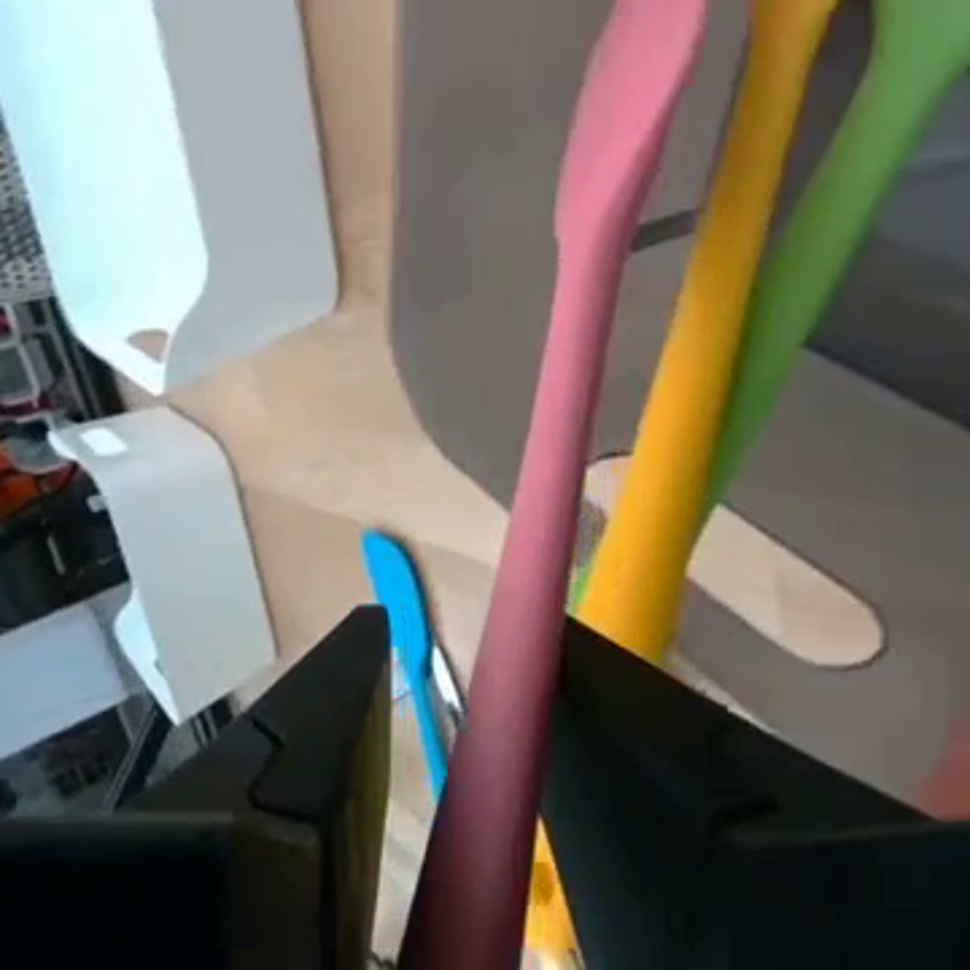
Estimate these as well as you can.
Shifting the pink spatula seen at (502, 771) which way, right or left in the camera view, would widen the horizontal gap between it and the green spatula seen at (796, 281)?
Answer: Left
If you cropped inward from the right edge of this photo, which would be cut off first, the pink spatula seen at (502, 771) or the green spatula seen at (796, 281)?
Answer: The green spatula
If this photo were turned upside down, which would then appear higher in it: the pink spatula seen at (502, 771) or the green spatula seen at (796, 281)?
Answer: The pink spatula
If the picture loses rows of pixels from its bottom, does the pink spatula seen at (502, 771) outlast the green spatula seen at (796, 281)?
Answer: No
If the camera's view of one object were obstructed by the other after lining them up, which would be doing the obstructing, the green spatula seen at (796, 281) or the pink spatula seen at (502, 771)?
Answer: The pink spatula
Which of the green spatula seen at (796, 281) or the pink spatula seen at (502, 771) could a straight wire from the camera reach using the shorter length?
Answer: The pink spatula
